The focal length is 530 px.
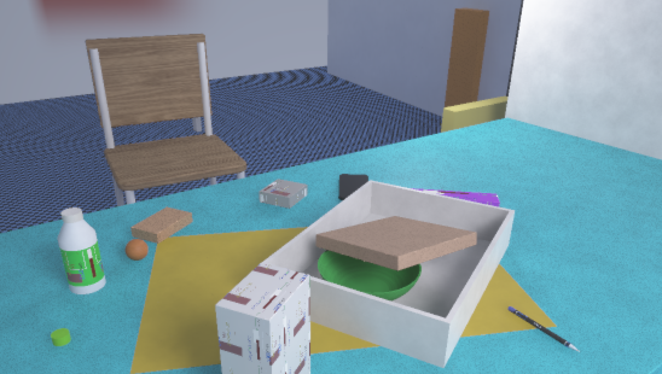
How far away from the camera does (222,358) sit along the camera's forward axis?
604 millimetres

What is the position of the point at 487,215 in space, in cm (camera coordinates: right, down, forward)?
(30.1, 5.6, 102.7)

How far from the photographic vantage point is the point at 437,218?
1.081 meters

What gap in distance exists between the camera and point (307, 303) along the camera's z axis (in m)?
0.644

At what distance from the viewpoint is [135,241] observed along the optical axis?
3.108 feet

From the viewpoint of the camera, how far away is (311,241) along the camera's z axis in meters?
0.933

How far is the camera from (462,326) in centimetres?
76.7

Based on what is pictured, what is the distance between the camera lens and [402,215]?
1118 millimetres

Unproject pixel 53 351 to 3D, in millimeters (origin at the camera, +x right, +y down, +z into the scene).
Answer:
(-389, 232, 729)

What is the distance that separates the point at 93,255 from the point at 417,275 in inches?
20.58

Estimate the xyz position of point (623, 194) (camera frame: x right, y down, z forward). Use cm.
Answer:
(69.6, 2.1, 127.6)

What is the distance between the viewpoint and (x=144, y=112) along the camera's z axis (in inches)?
80.37

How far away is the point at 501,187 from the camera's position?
1308 mm

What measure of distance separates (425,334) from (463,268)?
0.884 feet
